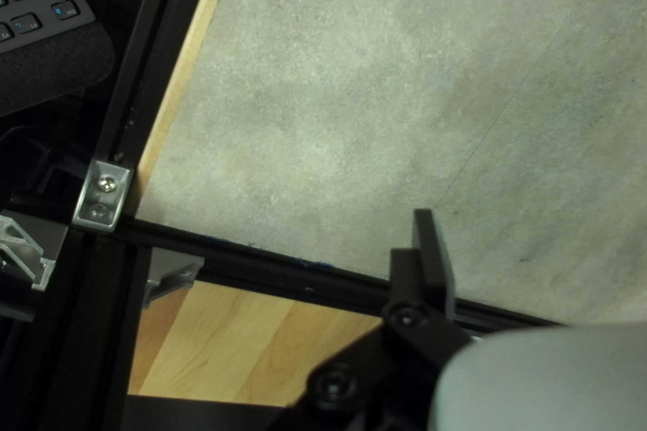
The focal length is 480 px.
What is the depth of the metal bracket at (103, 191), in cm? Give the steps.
Actual span ≈ 3.4 cm
Endpoints: (92, 228), (113, 164)
Apparent span = √((113 − 92)² + (228 − 164)²) = 67 px
Distance = focal length × actual span ÷ apparent span = 480 × 3.4 ÷ 67 = 24.4 cm
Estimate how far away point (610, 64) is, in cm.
29.5
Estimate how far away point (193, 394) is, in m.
0.38
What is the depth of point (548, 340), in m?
0.08
